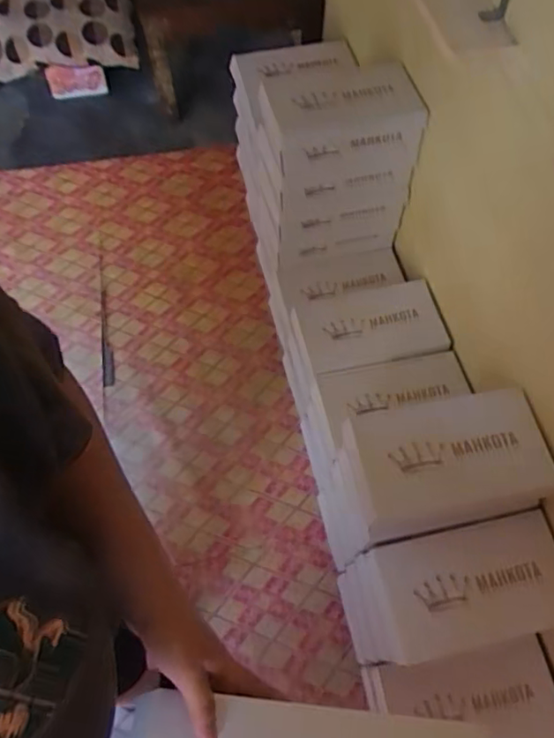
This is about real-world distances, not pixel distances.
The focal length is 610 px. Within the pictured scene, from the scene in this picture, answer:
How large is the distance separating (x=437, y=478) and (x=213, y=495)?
59.3 centimetres

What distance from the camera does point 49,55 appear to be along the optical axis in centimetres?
154.8

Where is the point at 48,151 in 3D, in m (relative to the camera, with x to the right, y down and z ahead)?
(-0.653, -0.623, 1.742)

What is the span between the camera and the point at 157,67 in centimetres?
159.1

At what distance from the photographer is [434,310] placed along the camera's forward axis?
1206 millimetres

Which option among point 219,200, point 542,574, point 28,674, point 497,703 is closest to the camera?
point 28,674

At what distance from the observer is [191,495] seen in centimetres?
134.1

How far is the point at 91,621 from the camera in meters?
0.319

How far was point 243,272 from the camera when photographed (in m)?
1.582

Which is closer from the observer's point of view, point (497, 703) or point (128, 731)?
point (497, 703)

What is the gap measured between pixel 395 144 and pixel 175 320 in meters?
0.683

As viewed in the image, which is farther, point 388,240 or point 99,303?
point 99,303

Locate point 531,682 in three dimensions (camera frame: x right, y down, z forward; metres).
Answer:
(0.419, 0.516, 1.000)

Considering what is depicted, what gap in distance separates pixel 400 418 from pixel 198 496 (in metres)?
0.530

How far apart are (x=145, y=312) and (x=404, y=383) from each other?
0.698 meters

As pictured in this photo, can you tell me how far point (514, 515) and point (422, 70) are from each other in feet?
2.472

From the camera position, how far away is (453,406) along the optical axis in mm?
992

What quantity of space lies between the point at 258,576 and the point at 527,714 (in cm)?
54.5

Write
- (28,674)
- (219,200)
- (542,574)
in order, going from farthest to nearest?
(219,200), (542,574), (28,674)

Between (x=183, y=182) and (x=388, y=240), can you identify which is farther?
(x=183, y=182)

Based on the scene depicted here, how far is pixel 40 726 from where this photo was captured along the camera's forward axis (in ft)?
0.934

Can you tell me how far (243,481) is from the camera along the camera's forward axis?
1.357 m

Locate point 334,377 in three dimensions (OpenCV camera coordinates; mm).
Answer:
(112, 16, 1172)
